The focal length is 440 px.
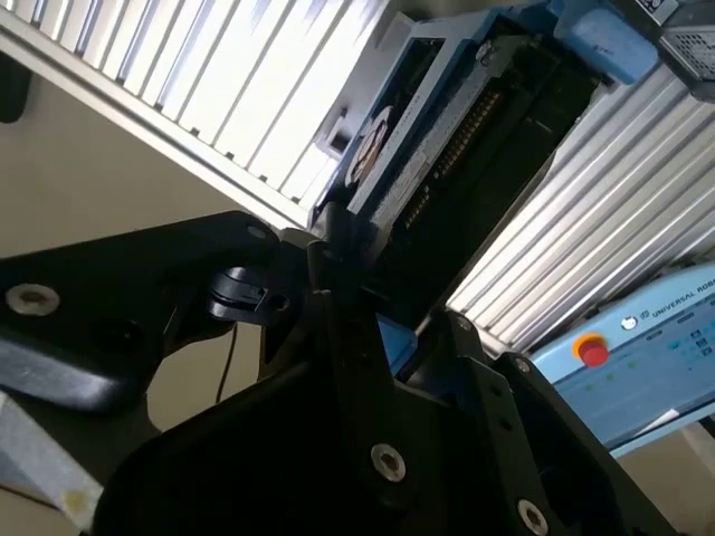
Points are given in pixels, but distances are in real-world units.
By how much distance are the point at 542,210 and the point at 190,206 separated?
112.5 cm

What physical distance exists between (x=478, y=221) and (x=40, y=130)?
1519 mm

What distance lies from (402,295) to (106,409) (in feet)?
0.25

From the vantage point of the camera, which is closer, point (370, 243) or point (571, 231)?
point (370, 243)

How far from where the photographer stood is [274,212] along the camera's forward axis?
1.568ft

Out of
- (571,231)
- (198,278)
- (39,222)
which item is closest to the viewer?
(198,278)

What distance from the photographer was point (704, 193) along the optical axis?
453 millimetres

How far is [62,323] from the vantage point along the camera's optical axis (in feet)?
0.21

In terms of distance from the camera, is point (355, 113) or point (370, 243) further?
point (355, 113)

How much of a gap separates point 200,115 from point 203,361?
872 millimetres

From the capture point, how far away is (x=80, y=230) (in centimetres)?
139.5

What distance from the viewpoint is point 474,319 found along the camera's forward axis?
53.4 cm

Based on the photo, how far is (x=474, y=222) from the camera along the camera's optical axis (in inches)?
4.51

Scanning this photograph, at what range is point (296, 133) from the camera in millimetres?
438

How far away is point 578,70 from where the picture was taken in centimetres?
10.1

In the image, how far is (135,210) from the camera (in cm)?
135.5

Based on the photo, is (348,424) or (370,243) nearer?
(348,424)

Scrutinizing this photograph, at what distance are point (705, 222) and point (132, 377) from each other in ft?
1.89

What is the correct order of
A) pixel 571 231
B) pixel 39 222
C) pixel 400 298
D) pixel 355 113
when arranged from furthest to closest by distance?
pixel 39 222 → pixel 571 231 → pixel 355 113 → pixel 400 298

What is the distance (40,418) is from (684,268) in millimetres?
564

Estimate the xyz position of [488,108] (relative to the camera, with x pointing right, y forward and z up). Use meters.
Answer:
(0.032, 0.107, 0.039)

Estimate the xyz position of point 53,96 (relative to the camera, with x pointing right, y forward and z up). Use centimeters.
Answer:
(-83.6, 120.3, 47.1)

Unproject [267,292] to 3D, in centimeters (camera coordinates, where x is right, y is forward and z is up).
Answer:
(-2.2, 10.7, -0.6)
